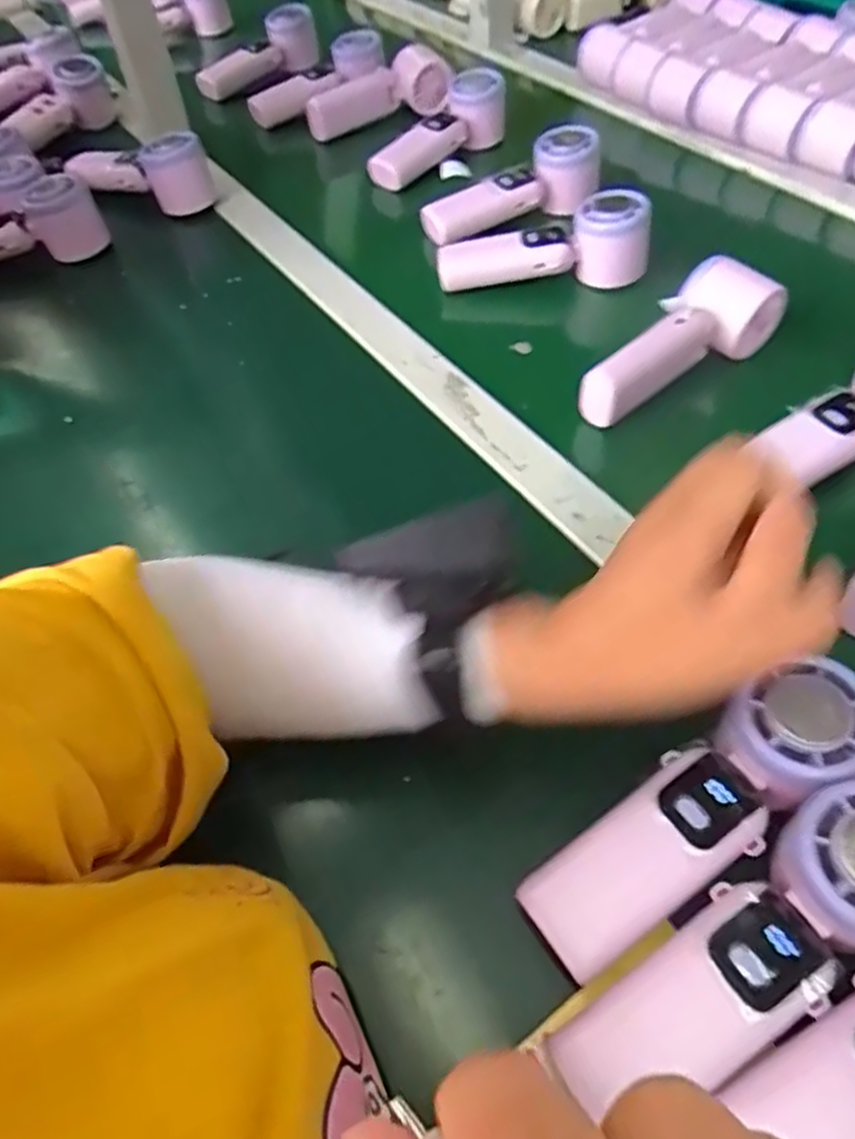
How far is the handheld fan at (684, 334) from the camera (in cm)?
48.9
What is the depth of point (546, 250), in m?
0.55
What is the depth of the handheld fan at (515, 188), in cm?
63.9
